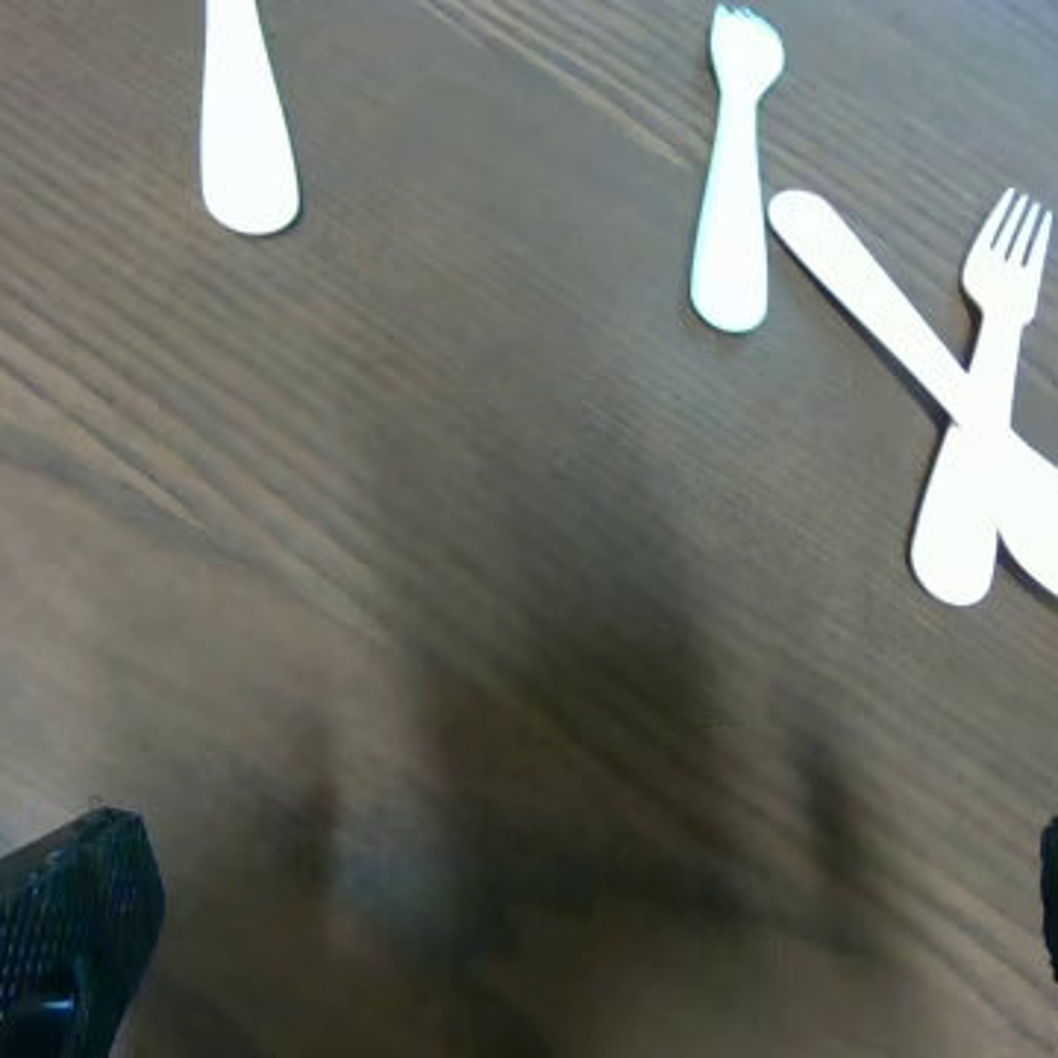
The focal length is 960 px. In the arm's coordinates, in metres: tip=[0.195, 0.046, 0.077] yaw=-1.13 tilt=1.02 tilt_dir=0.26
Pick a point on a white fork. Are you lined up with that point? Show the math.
White fork: pixel (956, 539)
Going straight down, the gripper lands at: (438, 964)
Gap right in the image ≈ 0.122 m
Gap up in the image ≈ 0.104 m
Image right, in the arm's axes = (cos(yaw), sin(yaw)) = (cos(-1.13), sin(-1.13)) = (0.427, -0.904)
Image up, in the arm's axes = (-sin(yaw), cos(yaw)) = (0.904, 0.427)
Move = gap right × image right + gap up × image up = 0.122 × (0.427, -0.904) + 0.104 × (0.904, 0.427) = (0.146, -0.066) m
Target = tip + move = (0.195, 0.046) + (0.146, -0.066) = (0.341, -0.020) m
Length of the move = √(0.146² + (-0.066)²) = 0.160 m
Lined up (within 0.02 m)? 0.160 ≥ 0.02, so no
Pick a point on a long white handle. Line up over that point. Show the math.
Long white handle: pixel (251, 186)
Going straight down, the gripper lands at: (438, 964)
Gap right in the image ≈ -0.064 m
Gap up in the image ≈ 0.174 m
Image right, in the arm's axes = (cos(yaw), sin(yaw)) = (cos(-1.13), sin(-1.13)) = (0.427, -0.904)
Image up, in the arm's axes = (-sin(yaw), cos(yaw)) = (0.904, 0.427)
Move = gap right × image right + gap up × image up = -0.064 × (0.427, -0.904) + 0.174 × (0.904, 0.427) = (0.130, 0.132) m
Target = tip + move = (0.195, 0.046) + (0.130, 0.132) = (0.325, 0.178) m
Length of the move = √(0.130² + 0.132²) = 0.185 m
Lined up before moving (within 0.02 m)? 0.185 ≥ 0.02, so no
